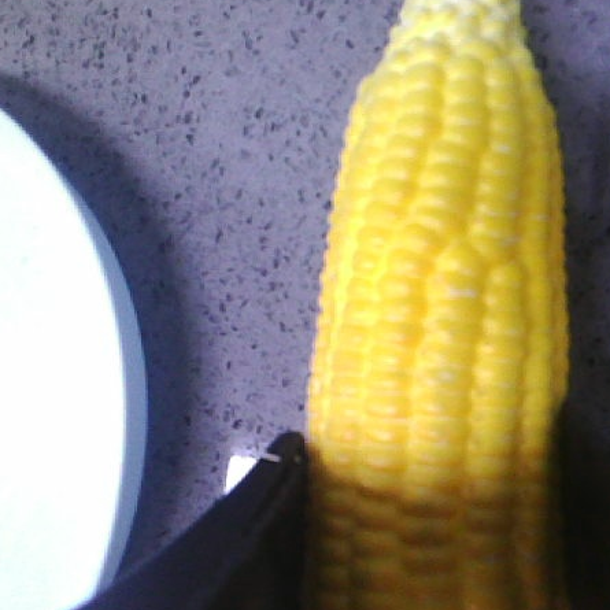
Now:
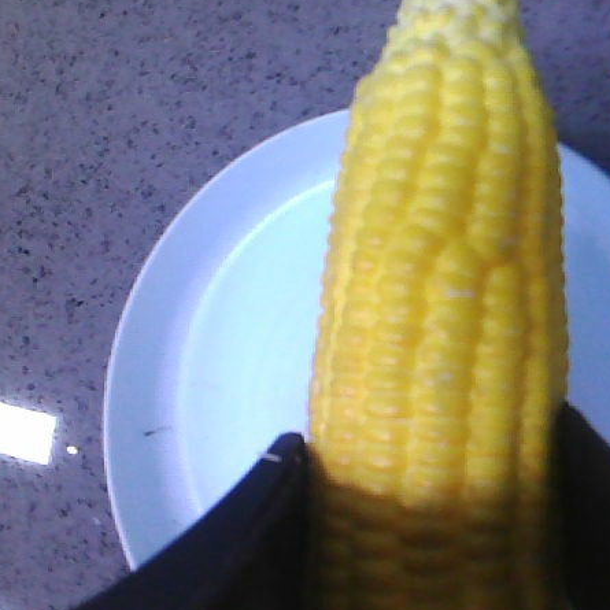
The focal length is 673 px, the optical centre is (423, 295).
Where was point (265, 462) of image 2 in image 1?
on the gripper
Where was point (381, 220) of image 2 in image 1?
moved
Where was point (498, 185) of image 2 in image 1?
moved
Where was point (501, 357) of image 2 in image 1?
moved
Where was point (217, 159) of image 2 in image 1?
out of view
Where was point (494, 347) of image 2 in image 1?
moved
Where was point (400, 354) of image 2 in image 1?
moved
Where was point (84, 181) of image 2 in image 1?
out of view
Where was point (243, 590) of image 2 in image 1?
on the gripper
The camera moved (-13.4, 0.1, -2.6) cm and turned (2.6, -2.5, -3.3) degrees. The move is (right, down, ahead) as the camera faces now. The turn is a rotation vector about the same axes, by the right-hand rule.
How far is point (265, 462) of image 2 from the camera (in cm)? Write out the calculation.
Match in image 1: it moves with the camera, so can't triangulate
Estimated depth ≈ 9.5 cm
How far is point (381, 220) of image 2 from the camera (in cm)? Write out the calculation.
Match in image 1: it moved, so can't triangulate
Estimated depth ≈ 10.1 cm
